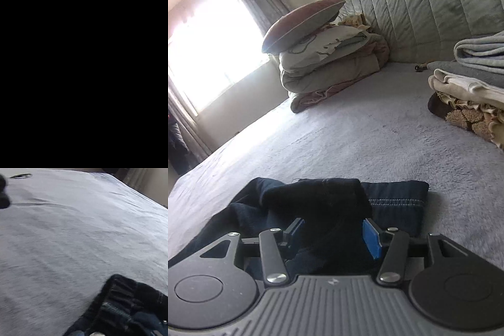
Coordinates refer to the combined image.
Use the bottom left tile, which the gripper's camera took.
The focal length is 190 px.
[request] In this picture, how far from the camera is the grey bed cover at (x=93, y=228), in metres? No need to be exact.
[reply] 0.48
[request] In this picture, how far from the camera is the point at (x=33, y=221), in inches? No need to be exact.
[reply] 16
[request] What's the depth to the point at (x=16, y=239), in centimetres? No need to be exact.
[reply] 33
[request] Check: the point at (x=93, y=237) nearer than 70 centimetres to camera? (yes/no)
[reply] yes
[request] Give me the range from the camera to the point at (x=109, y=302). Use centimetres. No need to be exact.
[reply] 24
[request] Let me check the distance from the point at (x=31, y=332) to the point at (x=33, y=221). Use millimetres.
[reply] 284
